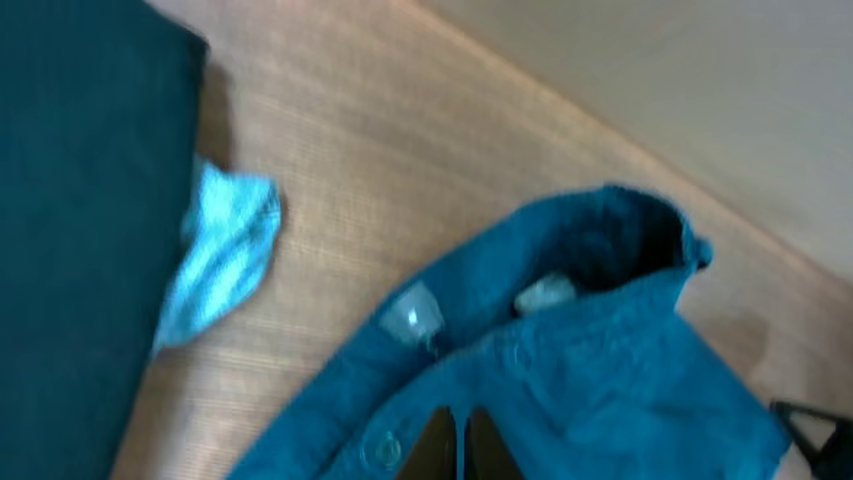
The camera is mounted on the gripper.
With the gripper as reference, the blue fabric at 229,226 sits to the left.
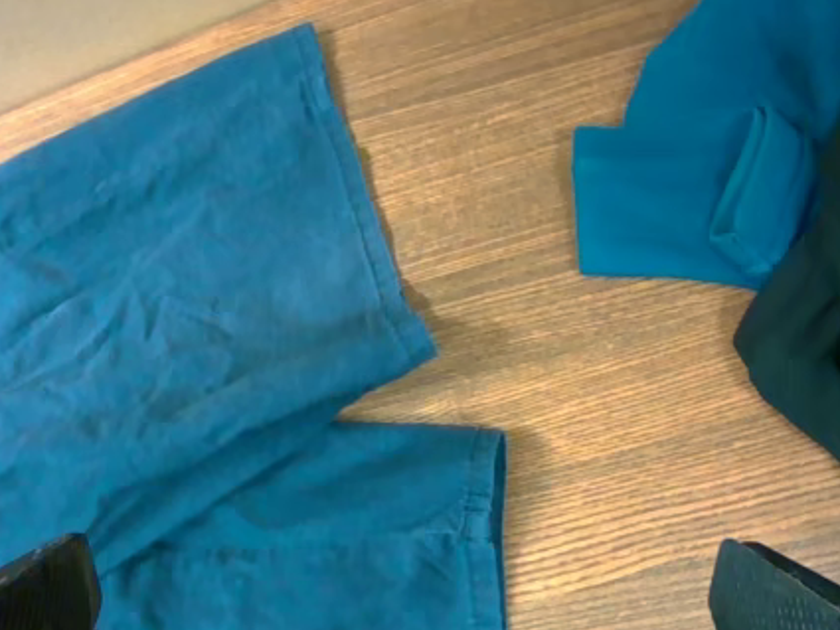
With the gripper as reference, the blue fabric at 694,178 sits to the right.
